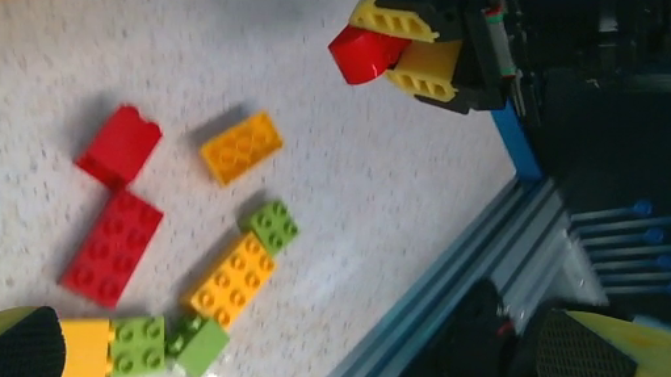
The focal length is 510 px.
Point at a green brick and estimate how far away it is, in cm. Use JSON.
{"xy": [137, 348], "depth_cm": 28.7}
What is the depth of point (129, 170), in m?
0.297
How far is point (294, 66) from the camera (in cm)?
43.7
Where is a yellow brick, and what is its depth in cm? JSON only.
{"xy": [238, 149], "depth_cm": 36.2}
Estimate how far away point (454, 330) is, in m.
0.465
